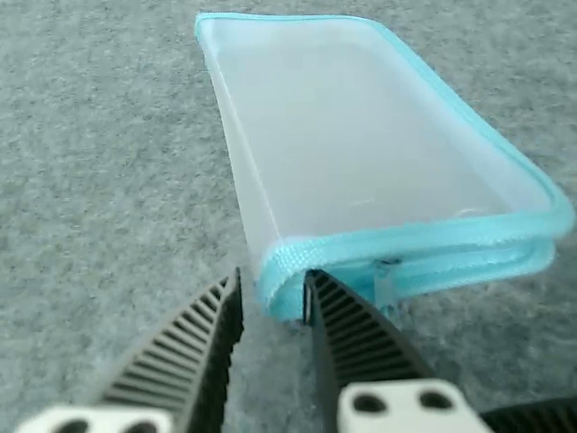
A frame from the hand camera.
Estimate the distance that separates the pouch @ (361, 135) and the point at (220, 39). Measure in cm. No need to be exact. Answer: 11 centimetres
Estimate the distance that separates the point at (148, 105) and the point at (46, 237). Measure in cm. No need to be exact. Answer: 10 centimetres
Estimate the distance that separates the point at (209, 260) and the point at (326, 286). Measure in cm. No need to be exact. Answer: 9 centimetres
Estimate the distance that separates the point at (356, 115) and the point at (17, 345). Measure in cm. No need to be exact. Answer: 20 centimetres
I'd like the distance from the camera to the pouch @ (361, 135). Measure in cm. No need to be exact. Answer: 21 centimetres
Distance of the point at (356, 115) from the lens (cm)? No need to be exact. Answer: 22 centimetres
